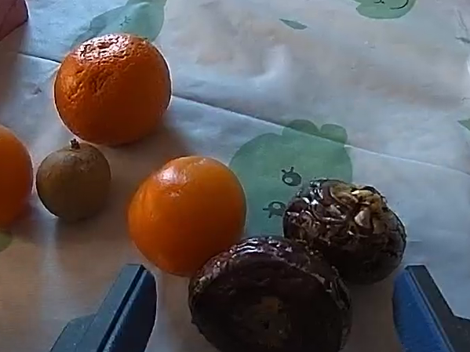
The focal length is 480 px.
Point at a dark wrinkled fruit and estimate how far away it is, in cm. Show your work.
Pixel: (267, 303)
Edge pixels: (195, 274), (348, 331)
Apparent span = sqrt((348 - 195)**2 + (331 - 274)**2) = 163 px
Physical span ~ 4.0 cm
Depth = focal length * physical span / apparent span = 480 * 4.0 / 163 = 11.8 cm
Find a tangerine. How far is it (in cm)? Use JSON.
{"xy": [185, 215], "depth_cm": 12.6}
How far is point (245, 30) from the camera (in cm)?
23.1
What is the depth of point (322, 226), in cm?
12.4
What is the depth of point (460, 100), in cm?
20.2
